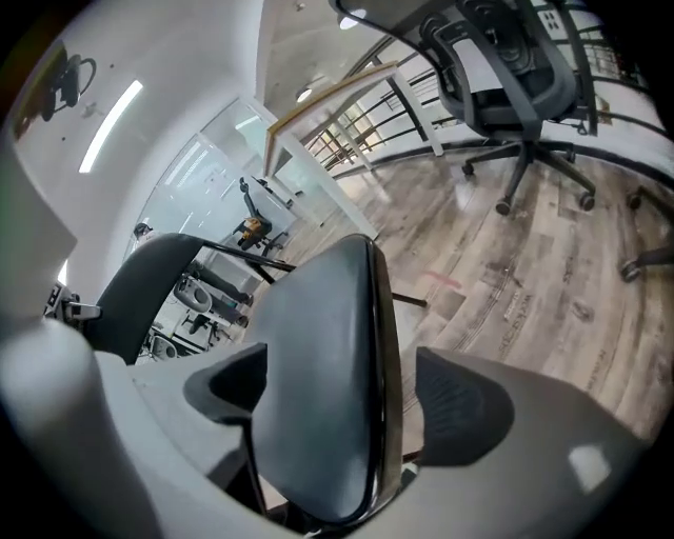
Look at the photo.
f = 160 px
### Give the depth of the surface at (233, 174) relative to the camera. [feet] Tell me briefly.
Estimated at 7.1 ft.

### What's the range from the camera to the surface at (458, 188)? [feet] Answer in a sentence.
It's 2.2 ft away.

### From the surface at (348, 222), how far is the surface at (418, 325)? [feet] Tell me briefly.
Looks like 3.4 ft.

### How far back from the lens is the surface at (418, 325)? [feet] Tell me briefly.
Maybe 1.6 ft.

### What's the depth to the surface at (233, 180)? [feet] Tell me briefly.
Around 7.2 ft.

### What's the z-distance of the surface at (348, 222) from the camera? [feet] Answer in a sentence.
It's 4.3 ft away.

